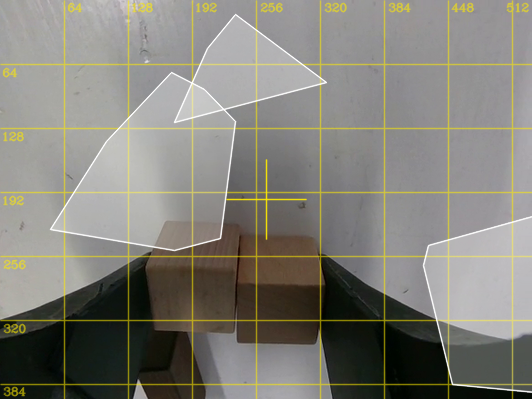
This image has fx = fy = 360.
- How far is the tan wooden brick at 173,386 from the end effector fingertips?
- 0.058 m
